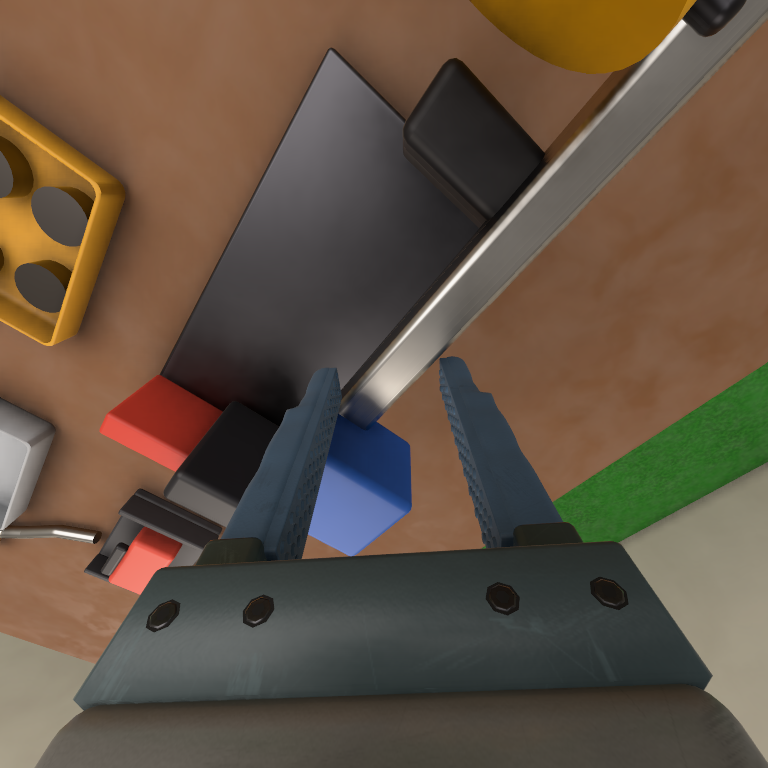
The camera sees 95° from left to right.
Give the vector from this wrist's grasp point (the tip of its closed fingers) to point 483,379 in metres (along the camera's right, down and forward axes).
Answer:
(0.081, -0.001, 0.126)

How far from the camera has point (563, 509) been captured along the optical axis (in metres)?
1.466

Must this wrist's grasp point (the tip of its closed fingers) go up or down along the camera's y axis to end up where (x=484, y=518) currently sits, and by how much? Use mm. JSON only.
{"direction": "down", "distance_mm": 36}

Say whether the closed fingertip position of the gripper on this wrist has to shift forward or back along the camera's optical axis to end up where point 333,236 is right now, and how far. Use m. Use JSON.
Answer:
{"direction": "forward", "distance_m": 0.064}

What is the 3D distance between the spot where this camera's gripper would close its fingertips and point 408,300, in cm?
10.1

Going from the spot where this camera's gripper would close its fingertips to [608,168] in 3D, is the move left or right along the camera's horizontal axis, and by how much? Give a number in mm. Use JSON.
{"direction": "right", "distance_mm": 75}

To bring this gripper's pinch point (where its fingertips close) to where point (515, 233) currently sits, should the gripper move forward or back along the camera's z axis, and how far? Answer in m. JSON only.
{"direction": "back", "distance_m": 0.036}

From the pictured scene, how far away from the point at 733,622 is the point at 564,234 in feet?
5.279

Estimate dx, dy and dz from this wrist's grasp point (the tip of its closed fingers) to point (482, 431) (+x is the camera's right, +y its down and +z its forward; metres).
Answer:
(0.027, 0.017, -0.062)

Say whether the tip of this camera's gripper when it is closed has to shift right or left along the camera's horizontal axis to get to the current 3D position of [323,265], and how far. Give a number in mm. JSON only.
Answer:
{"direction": "left", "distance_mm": 44}

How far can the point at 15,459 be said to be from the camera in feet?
1.192

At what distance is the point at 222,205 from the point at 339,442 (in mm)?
190

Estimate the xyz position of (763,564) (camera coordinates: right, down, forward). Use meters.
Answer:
(1.251, 0.595, 1.154)

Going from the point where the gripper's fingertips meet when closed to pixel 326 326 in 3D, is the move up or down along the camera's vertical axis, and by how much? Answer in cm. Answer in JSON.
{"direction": "up", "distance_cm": 4.0}

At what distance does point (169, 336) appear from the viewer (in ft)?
0.948

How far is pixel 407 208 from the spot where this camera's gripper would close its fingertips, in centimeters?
12.1

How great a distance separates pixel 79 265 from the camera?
0.238 metres

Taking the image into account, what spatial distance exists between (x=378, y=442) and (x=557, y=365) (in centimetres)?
18.3

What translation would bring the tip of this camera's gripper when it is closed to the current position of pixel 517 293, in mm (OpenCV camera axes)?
(96, -64, 90)

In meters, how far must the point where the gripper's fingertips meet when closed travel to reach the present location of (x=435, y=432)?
0.169
